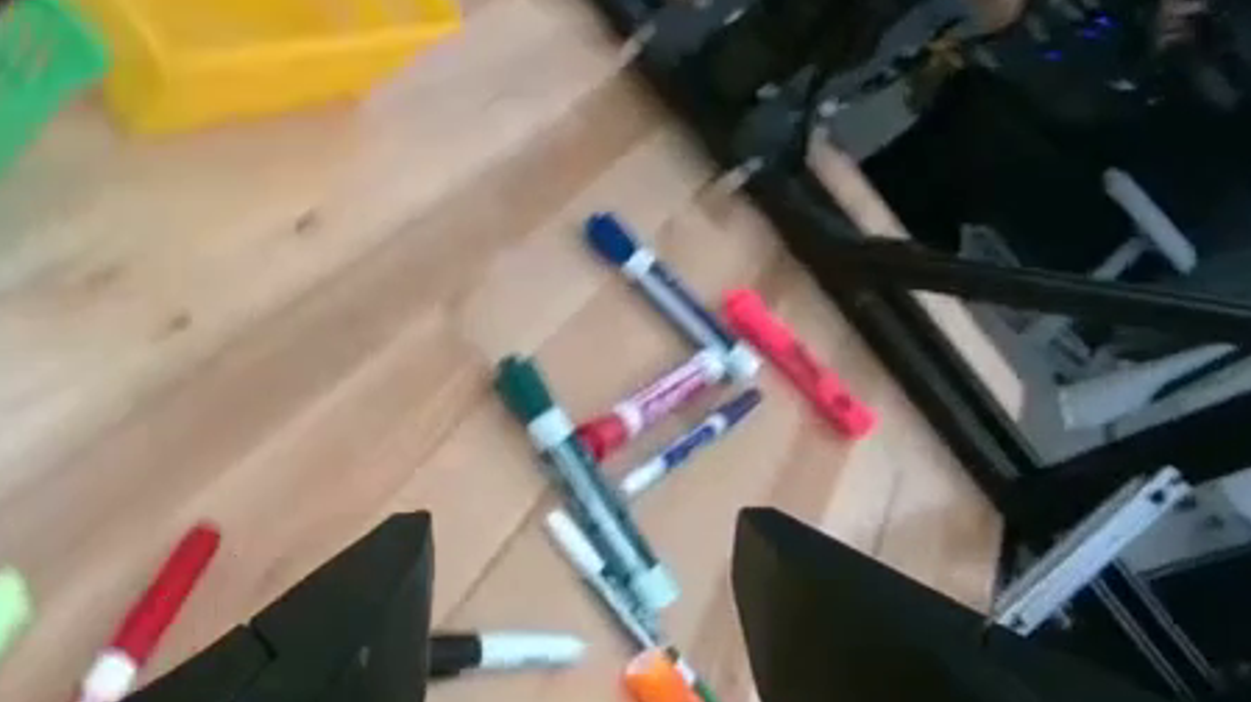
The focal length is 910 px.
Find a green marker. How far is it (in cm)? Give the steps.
Pixel: (519, 385)
Edges: (501, 361), (661, 609)
Apparent size = sqrt((661 - 501)**2 + (609 - 361)**2) = 295 px
True size ~ 12.2 cm
Depth = focal length * true size / apparent size = 910 * 12.2 / 295 = 37.6 cm
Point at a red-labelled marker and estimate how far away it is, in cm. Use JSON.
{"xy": [748, 316], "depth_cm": 51.7}
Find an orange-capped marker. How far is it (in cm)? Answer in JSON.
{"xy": [661, 692], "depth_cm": 35.1}
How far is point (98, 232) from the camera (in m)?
0.305
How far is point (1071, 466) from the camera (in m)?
0.599
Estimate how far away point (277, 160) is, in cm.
36.8
